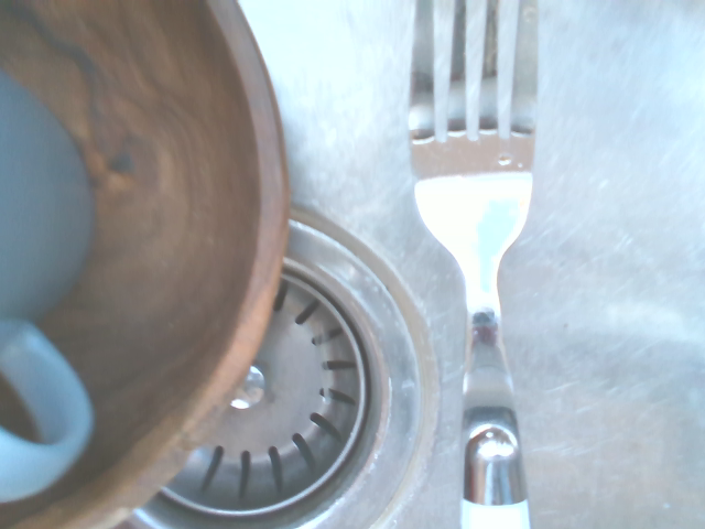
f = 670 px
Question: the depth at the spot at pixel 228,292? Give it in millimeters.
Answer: 160

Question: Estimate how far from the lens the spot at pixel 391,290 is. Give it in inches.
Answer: 7.5

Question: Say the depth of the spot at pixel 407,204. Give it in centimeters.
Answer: 19.0

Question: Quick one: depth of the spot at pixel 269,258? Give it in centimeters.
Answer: 14.0

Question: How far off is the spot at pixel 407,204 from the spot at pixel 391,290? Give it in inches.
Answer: 1.0

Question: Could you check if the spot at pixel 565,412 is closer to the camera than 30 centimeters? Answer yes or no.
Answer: Yes

